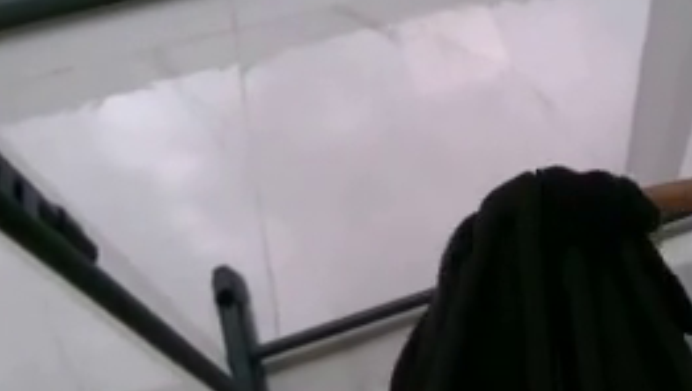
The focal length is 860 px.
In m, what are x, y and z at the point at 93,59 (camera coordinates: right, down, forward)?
(-0.394, -0.215, 1.449)

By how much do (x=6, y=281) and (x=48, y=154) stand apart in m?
0.207

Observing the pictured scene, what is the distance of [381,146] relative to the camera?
1277 millimetres

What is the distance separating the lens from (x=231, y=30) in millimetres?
1430

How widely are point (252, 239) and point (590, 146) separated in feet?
1.632

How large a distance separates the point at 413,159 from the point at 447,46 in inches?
8.14

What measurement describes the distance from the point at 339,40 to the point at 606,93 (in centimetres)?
42.3

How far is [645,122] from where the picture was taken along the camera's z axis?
1.211m

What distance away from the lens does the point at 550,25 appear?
4.338 feet

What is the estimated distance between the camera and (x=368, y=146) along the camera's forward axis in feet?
4.203

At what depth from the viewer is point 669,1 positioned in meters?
1.304

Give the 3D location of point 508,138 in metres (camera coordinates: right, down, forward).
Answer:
(0.238, -0.082, 1.242)

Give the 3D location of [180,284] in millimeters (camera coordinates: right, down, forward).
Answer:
(-223, 123, 1231)

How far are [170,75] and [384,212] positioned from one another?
1.408ft

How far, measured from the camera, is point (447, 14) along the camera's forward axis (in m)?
1.368

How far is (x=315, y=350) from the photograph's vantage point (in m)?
1.142

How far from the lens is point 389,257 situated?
3.900 ft

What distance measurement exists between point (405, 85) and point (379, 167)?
0.145 metres
